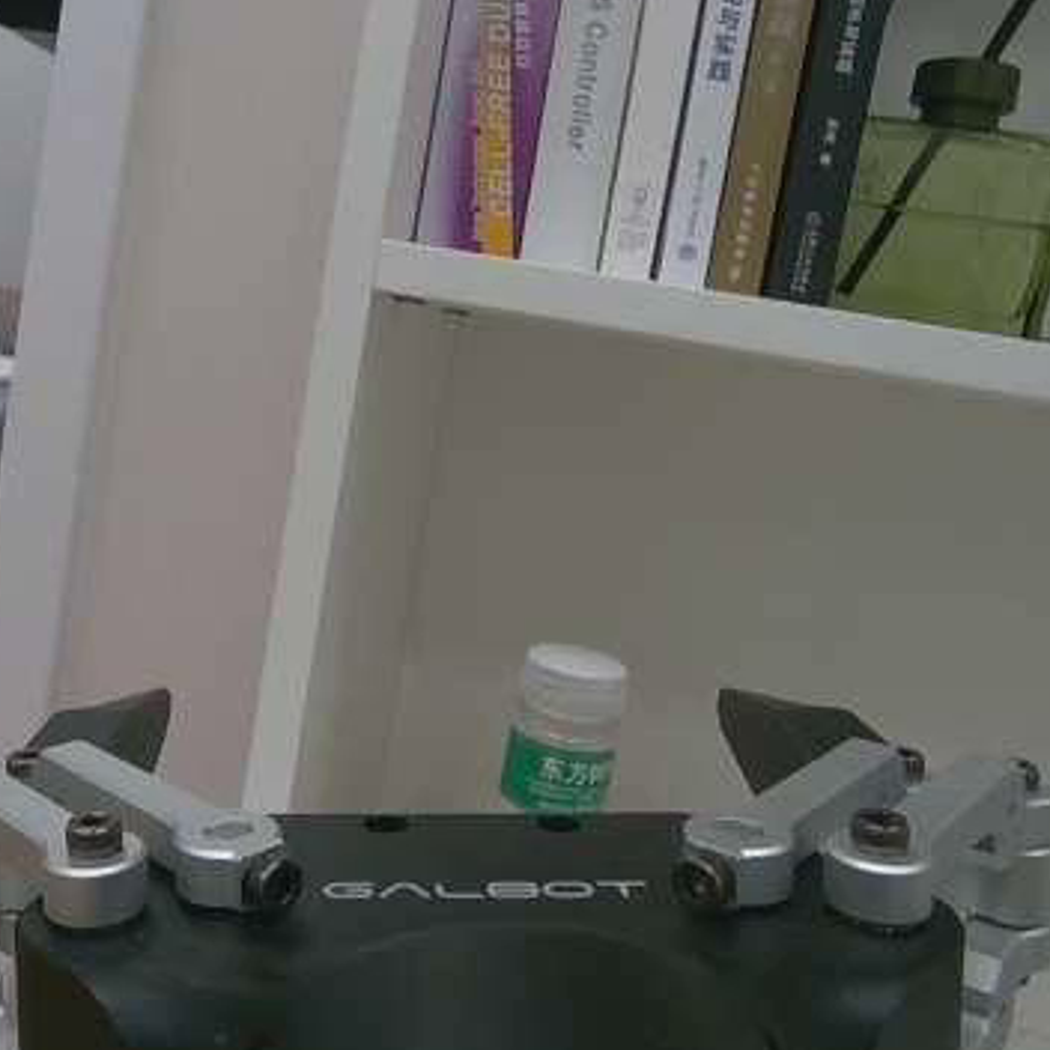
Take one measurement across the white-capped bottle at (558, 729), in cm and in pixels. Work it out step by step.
True size ≈ 3.7 cm
Edge pixels: (515, 722), (615, 739)
Size in pixels = sqrt((615 - 515)^2 + (739 - 722)^2) = 101 px
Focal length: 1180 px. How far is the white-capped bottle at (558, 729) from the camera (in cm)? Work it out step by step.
Distance = focal length * true size / size in pixels = 1180 * 3.7 / 101 = 43.2 cm
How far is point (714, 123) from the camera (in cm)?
43.5
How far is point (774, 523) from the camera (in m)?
0.620
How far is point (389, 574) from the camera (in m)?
0.563
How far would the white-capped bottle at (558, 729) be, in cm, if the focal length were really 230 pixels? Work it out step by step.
Distance = focal length * true size / size in pixels = 230 * 3.7 / 101 = 8.4 cm
